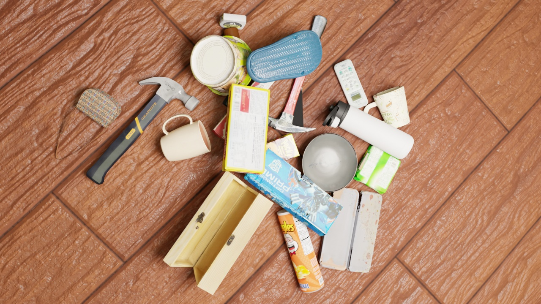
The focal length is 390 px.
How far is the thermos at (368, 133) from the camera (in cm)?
100.4
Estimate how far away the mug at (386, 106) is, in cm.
104.2
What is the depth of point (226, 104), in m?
0.93
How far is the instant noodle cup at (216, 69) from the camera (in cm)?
92.9
